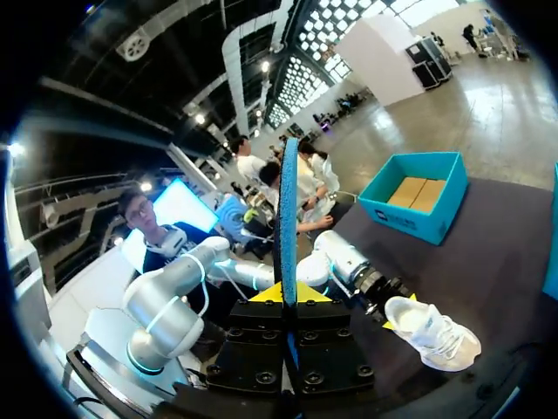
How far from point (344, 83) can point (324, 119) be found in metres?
1.76

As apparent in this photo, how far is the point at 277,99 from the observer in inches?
260.76

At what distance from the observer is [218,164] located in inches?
277.02

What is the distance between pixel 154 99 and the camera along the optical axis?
3.35 m

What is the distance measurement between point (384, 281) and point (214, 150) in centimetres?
806.1

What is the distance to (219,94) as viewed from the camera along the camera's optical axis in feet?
17.14

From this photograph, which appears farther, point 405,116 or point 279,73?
point 279,73

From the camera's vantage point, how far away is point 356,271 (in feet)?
1.53

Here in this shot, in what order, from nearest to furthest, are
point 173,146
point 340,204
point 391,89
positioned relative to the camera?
point 340,204 < point 391,89 < point 173,146

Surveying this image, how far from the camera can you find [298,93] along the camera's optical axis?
633.1 centimetres

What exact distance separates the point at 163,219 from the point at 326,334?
1891mm

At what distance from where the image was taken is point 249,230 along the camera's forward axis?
281.7cm

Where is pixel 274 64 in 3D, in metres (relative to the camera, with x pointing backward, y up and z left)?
(-5.380, 5.872, 0.679)

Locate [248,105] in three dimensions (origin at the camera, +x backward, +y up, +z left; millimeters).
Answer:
(-6626, 4618, 1839)

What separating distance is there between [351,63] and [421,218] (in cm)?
603.1

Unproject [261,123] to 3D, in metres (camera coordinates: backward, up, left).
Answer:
(-6.961, 3.810, 1.238)

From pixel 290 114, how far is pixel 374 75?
385.3 cm

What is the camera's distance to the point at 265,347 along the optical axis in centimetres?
6.2

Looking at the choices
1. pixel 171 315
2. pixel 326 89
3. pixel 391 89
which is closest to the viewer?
pixel 171 315

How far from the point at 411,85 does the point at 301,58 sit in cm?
416.8

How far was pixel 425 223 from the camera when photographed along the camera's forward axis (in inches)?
16.66

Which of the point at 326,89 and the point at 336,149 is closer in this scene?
the point at 336,149

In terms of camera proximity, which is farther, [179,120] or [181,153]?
[181,153]
